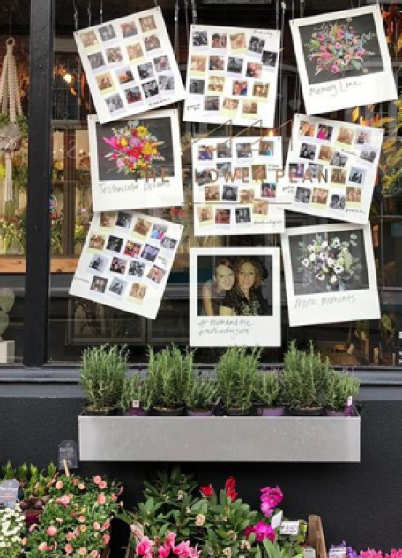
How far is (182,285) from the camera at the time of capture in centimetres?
488

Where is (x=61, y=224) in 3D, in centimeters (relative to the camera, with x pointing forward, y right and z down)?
(476, -90, -35)

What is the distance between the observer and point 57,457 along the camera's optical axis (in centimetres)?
449

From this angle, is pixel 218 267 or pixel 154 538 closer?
pixel 154 538

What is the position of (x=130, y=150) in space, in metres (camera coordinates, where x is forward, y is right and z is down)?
(4.89, -0.47, -0.86)

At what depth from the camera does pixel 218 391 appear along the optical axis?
4.21 m

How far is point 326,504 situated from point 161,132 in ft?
8.33

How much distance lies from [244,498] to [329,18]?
10.1 ft

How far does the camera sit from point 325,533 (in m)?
4.43

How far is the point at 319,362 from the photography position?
170 inches

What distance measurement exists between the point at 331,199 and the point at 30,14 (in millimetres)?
2254

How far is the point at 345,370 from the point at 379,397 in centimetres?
26

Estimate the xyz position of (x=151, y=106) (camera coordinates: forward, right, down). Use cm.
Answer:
(484, -33, -113)

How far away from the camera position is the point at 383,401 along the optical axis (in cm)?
440

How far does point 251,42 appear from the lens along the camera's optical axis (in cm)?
484

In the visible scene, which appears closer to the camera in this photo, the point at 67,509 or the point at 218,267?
the point at 67,509

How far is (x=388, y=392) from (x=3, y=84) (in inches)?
137

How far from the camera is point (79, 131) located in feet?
15.9

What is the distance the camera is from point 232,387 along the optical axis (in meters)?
4.18

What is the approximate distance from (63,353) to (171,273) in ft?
2.83

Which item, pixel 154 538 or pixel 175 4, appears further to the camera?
pixel 175 4
